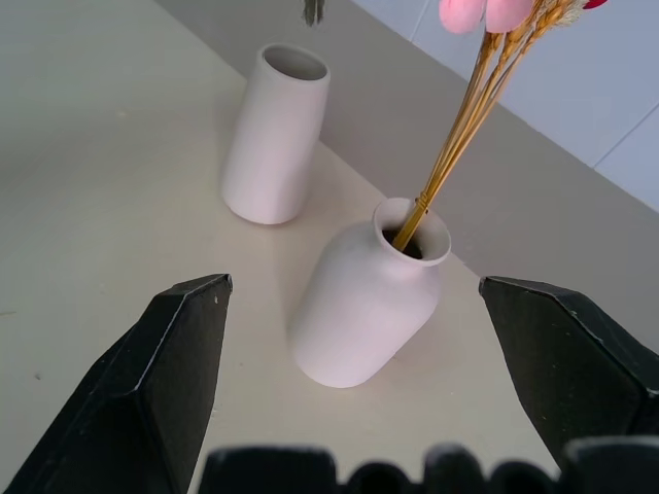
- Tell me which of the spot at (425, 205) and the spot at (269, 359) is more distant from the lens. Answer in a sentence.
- The spot at (269, 359) is further away.
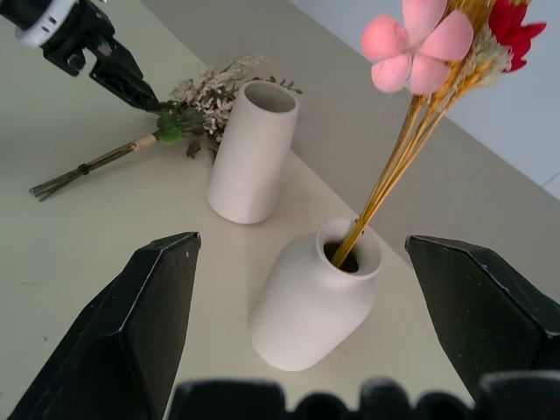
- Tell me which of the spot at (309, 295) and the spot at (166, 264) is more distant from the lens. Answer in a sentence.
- The spot at (309, 295) is further away.
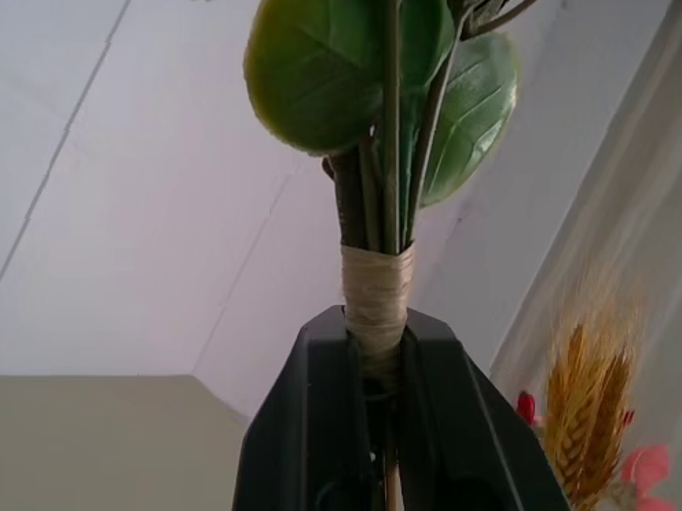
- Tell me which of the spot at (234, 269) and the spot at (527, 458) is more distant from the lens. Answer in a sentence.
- The spot at (234, 269) is further away.
